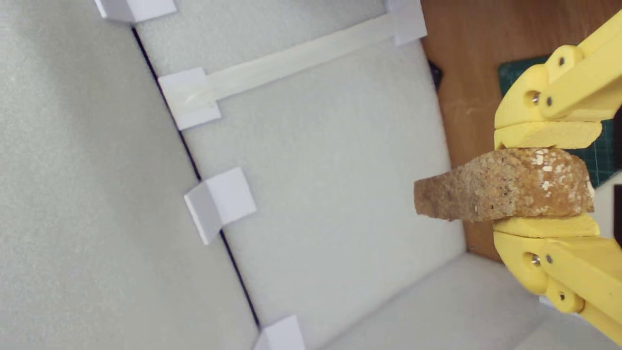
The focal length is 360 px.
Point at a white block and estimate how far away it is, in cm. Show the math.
Location: (219, 200)
Endpoints: (210, 178), (229, 222)
Size in pixels = √((229 - 210)² + (222 - 178)²) = 48 px
True size ≈ 7.4 cm
Distance from the camera = focal length × true size / size in pixels = 360 × 7.4 / 48 = 55.5 cm
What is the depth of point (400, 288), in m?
0.688
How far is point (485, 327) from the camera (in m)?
0.591
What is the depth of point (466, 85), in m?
0.630
